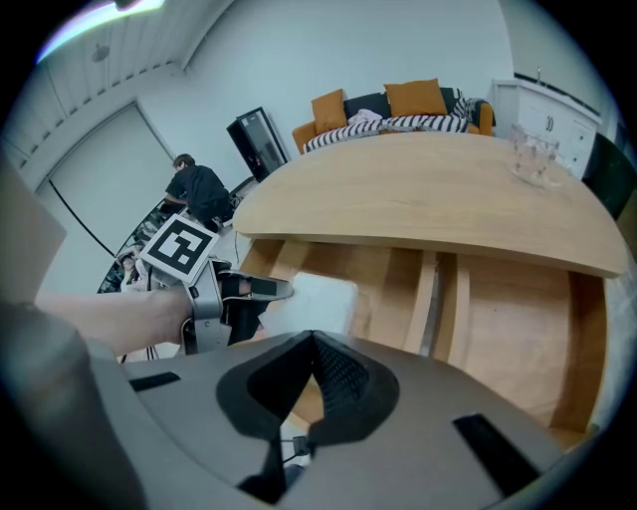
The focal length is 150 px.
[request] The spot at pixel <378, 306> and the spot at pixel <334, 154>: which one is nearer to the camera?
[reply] spot at pixel <378, 306>
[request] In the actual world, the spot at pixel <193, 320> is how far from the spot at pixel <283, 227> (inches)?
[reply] 6.7
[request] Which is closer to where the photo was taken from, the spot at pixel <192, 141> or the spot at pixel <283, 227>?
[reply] spot at pixel <283, 227>
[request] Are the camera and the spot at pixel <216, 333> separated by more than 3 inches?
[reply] yes
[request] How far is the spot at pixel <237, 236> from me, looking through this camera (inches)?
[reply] 54.4
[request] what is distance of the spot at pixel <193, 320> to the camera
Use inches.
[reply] 4.9
